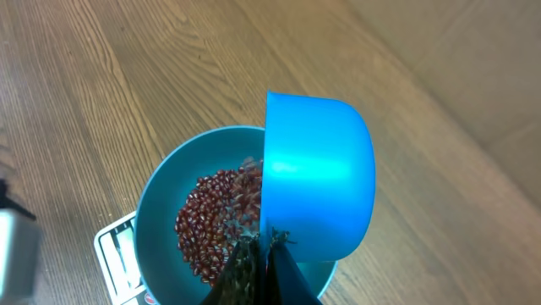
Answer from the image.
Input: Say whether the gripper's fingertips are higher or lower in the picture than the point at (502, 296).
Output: In the picture, the gripper's fingertips appear higher than the point at (502, 296).
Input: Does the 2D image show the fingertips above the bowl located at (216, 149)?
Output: No.
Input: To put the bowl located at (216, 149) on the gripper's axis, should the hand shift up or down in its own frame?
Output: To aim directly at the bowl located at (216, 149), the end effector must shift, in its own frame, down.
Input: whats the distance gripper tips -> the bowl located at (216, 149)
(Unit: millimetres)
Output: It measures 183 mm.
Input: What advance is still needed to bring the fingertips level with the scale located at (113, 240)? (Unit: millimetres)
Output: 152 mm from the fingertips.
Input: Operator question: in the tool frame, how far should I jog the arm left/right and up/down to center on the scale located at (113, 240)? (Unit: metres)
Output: The gripper should go 0.166 m to the left and 0.135 m down.
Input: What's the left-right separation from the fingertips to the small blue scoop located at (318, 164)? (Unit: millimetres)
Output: Should be 18 mm to the right.
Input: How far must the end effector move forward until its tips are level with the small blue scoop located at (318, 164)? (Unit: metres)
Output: Looks like 0.014 m.
